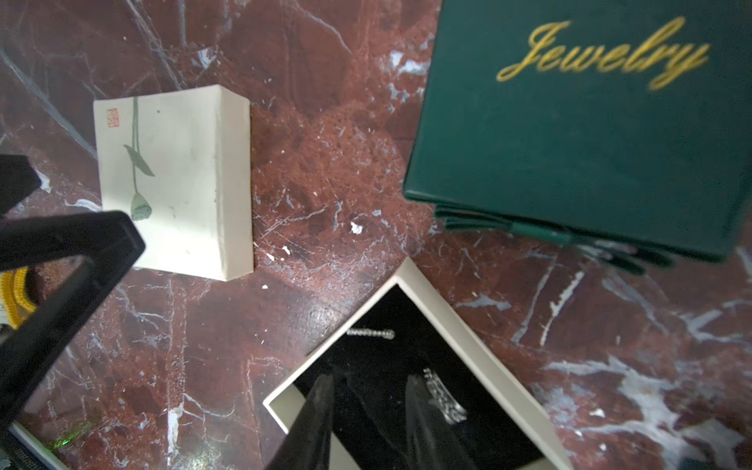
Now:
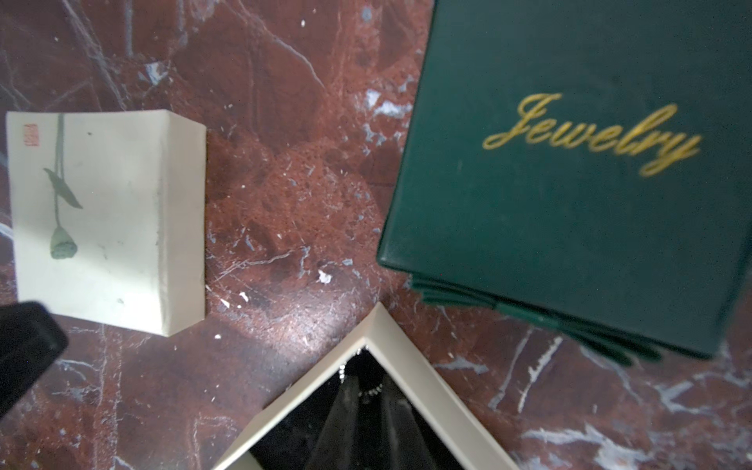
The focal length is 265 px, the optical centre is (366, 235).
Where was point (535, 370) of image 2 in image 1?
[557, 305]
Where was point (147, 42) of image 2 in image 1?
[198, 32]
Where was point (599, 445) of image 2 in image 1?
[623, 375]
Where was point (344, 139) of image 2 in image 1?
[371, 100]
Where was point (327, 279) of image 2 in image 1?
[358, 229]
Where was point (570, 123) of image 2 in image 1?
[579, 48]
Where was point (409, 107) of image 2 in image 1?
[430, 62]
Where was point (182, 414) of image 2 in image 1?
[237, 356]
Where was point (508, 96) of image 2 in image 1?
[519, 29]
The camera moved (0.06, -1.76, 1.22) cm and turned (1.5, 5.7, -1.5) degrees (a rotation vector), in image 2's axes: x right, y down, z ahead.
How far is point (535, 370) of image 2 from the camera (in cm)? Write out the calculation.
Match in image 1: (557, 305)
Lens distortion: small, but non-square pixels can throw off triangulation
Depth by eye ≈ 10.3 cm
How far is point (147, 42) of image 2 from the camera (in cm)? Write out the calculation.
Match in image 1: (198, 32)
Lens distortion: small, but non-square pixels can throw off triangulation
Depth by eye ≈ 12.8 cm
